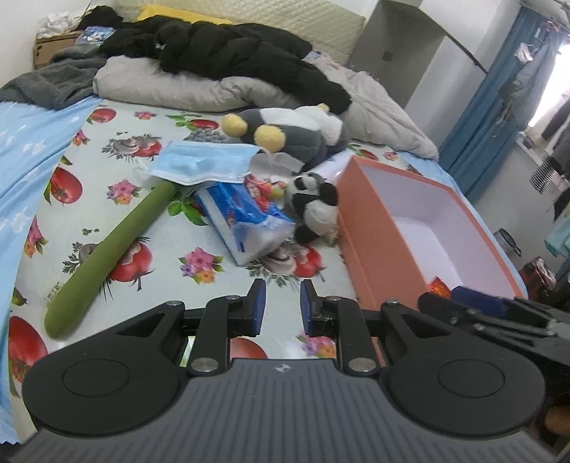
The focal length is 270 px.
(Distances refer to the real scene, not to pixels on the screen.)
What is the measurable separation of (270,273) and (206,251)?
9.4cm

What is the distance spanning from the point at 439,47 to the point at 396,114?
1.107 meters

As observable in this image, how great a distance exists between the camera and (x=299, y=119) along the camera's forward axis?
51.0 cm

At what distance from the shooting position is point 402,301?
296mm

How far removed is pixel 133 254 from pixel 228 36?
2.301 feet

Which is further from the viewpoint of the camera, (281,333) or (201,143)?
(201,143)

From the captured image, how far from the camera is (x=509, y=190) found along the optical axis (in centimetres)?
175.4

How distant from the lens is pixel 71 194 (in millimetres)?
308

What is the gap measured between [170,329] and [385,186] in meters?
0.507

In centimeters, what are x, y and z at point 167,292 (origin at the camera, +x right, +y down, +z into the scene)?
(-13.9, 8.2, 28.9)

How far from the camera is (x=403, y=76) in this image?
1826mm

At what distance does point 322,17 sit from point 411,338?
7.053 feet

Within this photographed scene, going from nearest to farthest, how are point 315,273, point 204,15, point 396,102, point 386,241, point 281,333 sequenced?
point 281,333, point 386,241, point 315,273, point 204,15, point 396,102

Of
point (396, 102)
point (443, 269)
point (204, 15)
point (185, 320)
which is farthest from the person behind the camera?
point (396, 102)

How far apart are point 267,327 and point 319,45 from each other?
2.050 meters

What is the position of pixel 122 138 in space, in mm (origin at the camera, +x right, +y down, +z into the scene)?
(-326, -171, 445)

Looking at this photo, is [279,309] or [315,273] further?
[315,273]

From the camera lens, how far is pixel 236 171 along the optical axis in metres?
0.364

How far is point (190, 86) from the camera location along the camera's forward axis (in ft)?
1.974

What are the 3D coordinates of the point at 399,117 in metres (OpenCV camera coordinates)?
(0.518, -0.478, 1.059)

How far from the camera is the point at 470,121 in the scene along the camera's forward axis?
1.959 metres

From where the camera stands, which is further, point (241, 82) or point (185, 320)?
point (241, 82)

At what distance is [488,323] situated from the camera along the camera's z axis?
0.384 feet
